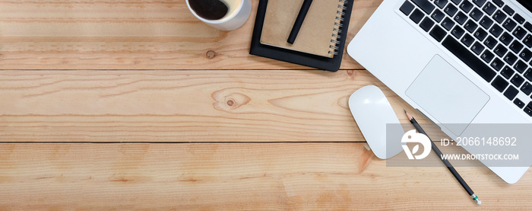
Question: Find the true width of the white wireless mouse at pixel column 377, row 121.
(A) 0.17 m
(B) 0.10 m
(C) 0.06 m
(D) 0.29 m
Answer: C

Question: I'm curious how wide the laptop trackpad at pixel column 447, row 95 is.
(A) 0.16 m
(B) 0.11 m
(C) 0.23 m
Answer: B

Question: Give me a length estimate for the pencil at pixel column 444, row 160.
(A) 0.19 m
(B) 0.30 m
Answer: A

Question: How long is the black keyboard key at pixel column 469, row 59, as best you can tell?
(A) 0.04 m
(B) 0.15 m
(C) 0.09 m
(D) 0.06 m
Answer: C

